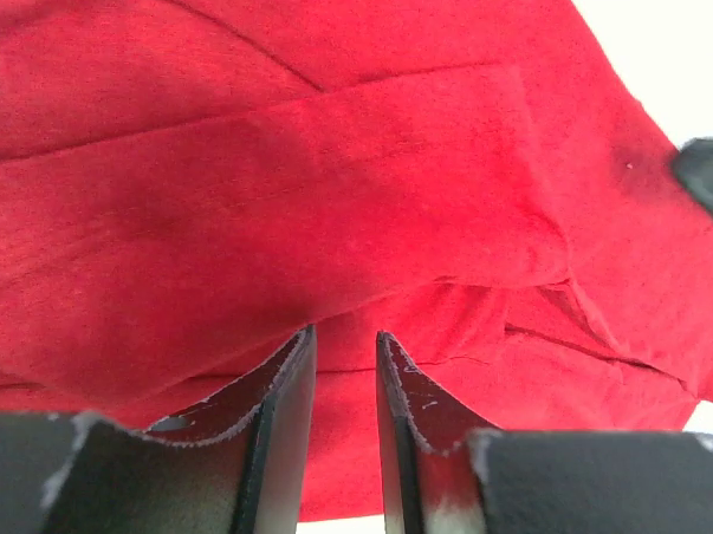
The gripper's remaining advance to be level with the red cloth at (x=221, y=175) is 0.029 m.
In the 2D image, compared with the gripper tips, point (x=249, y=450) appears lower.
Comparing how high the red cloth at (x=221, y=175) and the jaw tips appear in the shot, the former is higher.
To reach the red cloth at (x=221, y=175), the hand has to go left.
